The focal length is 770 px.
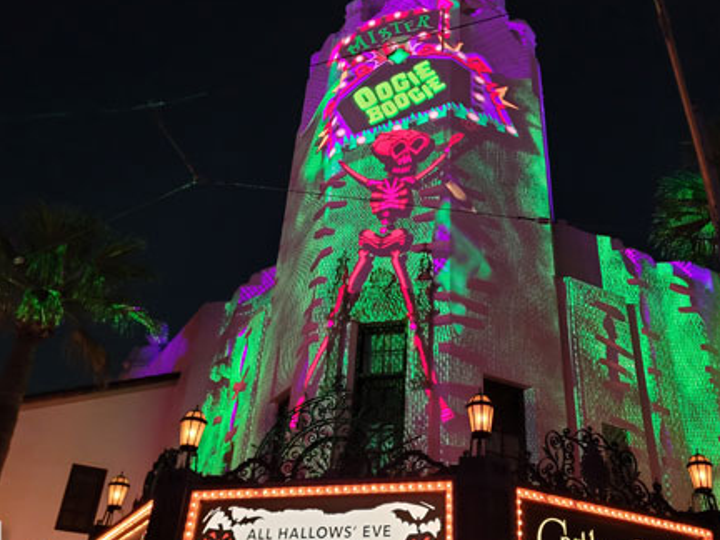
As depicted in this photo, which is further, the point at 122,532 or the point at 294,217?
the point at 294,217

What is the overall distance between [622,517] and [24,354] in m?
13.8

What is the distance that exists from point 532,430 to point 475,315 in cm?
269

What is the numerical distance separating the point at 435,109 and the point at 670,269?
778 cm

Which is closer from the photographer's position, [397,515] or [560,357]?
[397,515]

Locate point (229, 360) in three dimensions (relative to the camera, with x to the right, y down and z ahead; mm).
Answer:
(-3751, 2597, 22566)

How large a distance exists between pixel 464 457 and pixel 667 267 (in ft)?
39.5

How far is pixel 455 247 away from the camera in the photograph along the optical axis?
17.6 metres

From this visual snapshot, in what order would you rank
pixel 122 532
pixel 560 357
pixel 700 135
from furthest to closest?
pixel 560 357 > pixel 122 532 > pixel 700 135

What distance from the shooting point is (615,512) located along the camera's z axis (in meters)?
11.9

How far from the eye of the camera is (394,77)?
20.5m

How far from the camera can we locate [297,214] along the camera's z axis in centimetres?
2089

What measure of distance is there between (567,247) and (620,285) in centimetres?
168

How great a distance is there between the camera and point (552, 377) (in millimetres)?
17243

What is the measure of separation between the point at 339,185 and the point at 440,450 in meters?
7.57

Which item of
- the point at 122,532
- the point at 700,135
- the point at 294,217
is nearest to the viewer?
the point at 700,135

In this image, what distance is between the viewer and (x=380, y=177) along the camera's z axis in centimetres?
1923

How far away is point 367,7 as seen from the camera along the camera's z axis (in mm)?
23595

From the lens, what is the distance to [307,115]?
2303cm

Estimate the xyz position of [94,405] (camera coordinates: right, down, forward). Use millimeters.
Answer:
(-7723, 3931, 23116)

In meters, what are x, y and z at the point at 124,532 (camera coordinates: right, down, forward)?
(-4.08, 4.54, 13.89)

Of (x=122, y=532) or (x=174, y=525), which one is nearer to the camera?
(x=174, y=525)

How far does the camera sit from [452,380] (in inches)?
629
